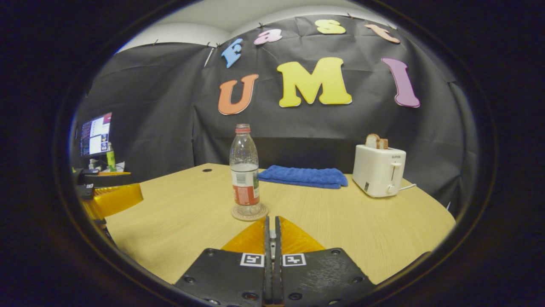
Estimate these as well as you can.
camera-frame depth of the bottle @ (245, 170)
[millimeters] Approximately 292mm.
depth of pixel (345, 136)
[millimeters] Approximately 566mm.
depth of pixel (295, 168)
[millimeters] Approximately 673mm.
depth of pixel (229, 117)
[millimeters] Approximately 838mm.
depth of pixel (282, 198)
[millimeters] Approximately 411mm.
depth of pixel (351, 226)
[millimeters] Approximately 241mm.
